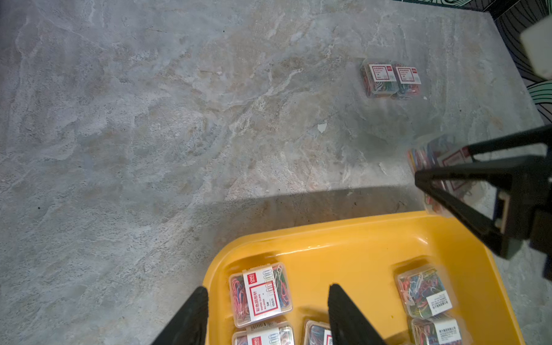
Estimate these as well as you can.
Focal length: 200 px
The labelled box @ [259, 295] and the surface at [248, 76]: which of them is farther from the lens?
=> the surface at [248, 76]
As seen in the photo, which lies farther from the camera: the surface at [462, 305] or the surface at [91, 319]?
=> the surface at [462, 305]
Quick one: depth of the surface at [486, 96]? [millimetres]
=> ~475 mm
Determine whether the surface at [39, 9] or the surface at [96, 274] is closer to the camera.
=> the surface at [96, 274]
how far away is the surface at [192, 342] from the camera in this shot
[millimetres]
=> ~72 mm
